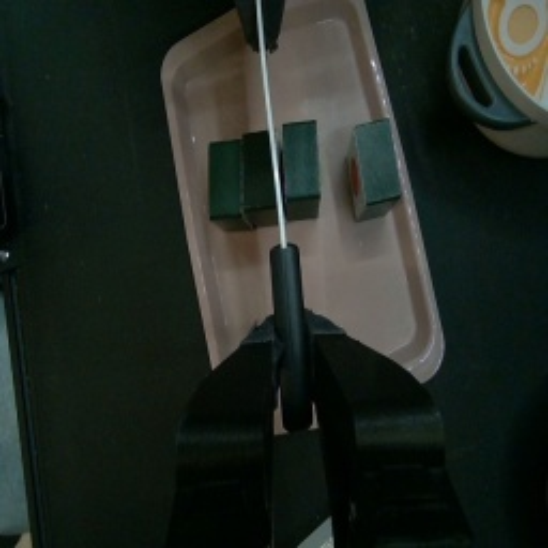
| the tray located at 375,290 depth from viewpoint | 20 centimeters |
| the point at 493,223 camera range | 20 centimeters |
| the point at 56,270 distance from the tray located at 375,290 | 21 centimeters |
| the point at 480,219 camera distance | 20 centimeters |
